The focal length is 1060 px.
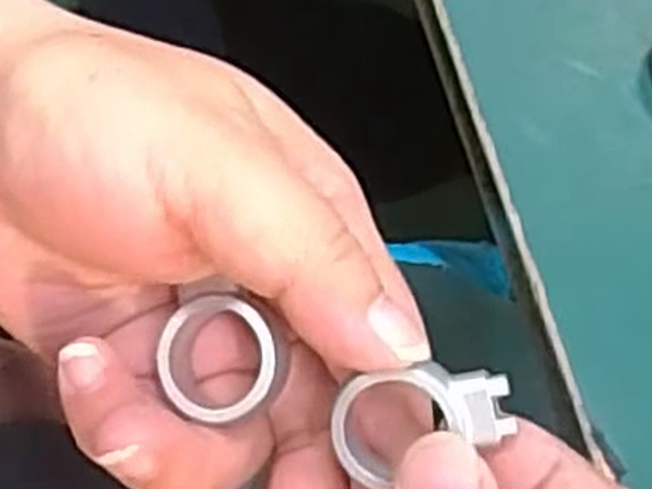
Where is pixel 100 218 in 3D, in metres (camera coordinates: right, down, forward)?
(-0.041, -0.005, 0.190)

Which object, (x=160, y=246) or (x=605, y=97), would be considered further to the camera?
(x=605, y=97)

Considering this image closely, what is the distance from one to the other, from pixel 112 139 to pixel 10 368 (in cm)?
12.7

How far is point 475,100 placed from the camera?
10.92 inches

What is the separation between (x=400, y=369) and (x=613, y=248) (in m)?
0.093

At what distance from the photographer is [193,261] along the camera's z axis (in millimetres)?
202

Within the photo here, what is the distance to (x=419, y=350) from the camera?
196 mm

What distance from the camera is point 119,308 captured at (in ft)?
0.724

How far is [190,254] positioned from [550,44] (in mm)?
130

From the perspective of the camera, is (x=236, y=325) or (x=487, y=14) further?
(x=487, y=14)

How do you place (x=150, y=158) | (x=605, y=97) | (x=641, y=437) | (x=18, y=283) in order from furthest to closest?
(x=605, y=97) > (x=641, y=437) > (x=18, y=283) > (x=150, y=158)

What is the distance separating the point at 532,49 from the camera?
11.06 inches

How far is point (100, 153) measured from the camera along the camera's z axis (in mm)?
185

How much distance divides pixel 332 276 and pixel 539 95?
113 millimetres

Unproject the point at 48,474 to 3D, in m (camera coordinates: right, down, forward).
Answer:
(-0.072, 0.060, 0.277)

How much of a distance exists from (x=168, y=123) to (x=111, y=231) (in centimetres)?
2.2

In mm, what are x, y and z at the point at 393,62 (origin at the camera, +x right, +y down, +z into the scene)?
(40, -108, 628)

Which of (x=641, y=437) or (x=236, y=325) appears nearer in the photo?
(x=236, y=325)

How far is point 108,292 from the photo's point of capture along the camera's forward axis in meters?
0.219

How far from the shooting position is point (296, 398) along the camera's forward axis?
218 mm

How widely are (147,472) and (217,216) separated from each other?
49mm

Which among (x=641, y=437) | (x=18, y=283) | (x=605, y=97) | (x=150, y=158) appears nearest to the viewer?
(x=150, y=158)

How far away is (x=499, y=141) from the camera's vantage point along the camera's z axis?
0.899 feet
